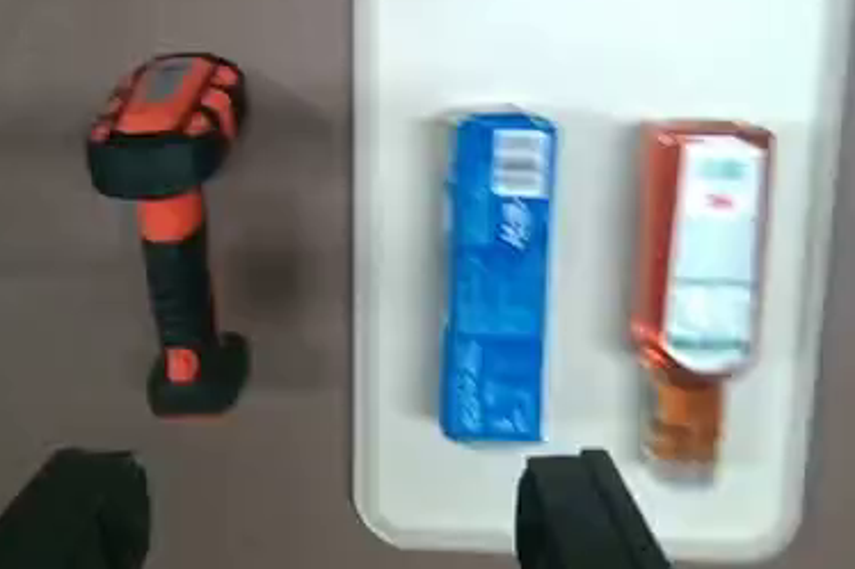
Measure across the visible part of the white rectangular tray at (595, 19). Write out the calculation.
Actual size ≈ 27.0 cm
Edge pixels: (356, 233), (829, 236)
Size in the image = sqrt((829 - 356)^2 + (236 - 233)^2) = 473 px
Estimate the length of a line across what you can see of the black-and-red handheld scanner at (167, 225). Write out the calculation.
Actual size ≈ 19.6 cm
Edge pixels: (166, 55), (169, 414)
Size in the image = sqrt((169 - 166)^2 + (414 - 55)^2) = 359 px
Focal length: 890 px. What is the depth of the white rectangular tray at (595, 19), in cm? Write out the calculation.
Distance from the camera = focal length * actual size / size in the image = 890 * 27.0 / 473 = 50.8 cm
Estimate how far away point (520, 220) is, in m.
0.454
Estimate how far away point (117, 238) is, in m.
0.533
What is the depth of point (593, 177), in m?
0.505
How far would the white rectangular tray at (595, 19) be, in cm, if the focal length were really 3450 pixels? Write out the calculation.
Distance from the camera = focal length * actual size / size in the image = 3450 * 27.0 / 473 = 196.9 cm
